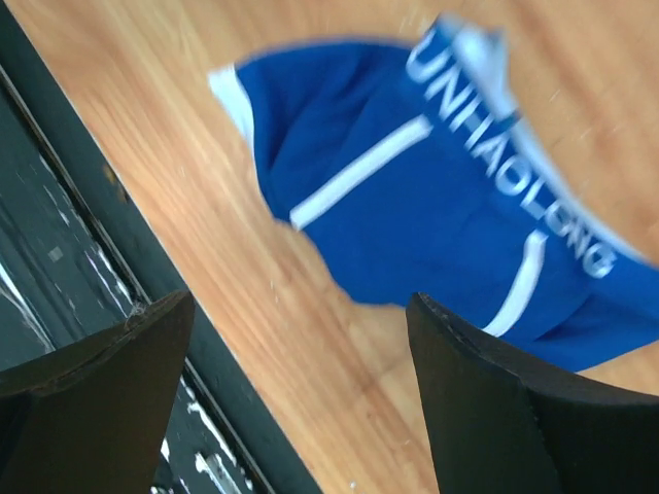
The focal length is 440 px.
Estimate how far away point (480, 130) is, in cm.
21.6
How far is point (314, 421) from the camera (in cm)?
28.2
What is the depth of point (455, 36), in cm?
19.8
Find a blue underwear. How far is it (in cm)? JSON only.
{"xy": [421, 206], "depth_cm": 22.5}
